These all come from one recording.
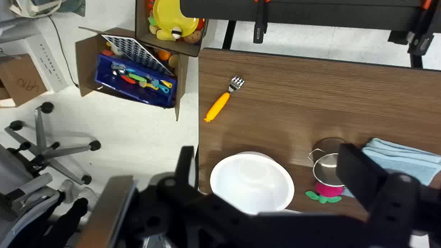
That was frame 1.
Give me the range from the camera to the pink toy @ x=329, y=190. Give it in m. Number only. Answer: 0.66
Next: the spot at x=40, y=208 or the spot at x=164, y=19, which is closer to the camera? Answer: spot at x=164, y=19
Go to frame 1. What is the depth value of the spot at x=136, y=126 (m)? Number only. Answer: 1.79
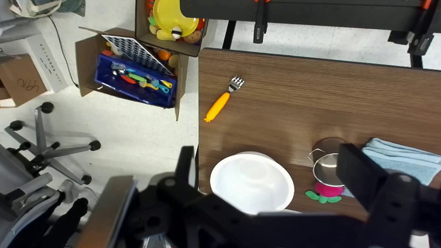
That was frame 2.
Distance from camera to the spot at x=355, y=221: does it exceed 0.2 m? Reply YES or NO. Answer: NO
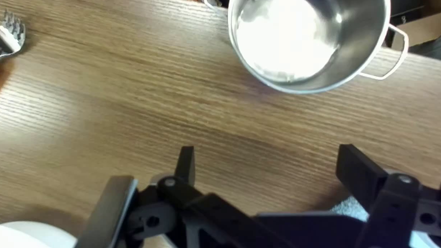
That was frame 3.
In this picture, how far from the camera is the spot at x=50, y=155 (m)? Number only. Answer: 0.29
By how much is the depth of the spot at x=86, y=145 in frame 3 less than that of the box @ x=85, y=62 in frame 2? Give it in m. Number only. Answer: 0.97
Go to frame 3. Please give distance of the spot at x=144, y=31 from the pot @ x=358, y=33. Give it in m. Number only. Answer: 0.19
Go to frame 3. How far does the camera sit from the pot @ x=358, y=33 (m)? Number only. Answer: 0.21
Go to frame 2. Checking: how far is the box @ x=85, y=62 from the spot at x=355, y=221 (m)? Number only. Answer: 1.38
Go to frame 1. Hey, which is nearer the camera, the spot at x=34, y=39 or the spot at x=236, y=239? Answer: spot at x=236, y=239
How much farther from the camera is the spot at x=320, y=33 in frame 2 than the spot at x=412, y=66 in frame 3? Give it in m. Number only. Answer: 0.94
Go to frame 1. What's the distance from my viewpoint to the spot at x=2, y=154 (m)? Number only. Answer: 1.48
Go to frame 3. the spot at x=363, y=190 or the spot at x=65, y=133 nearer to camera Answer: spot at x=363, y=190
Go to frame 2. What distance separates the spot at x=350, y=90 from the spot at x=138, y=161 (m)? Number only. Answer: 1.70
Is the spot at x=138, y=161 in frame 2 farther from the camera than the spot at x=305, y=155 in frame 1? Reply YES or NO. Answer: YES
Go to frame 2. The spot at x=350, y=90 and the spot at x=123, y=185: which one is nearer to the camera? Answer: spot at x=123, y=185
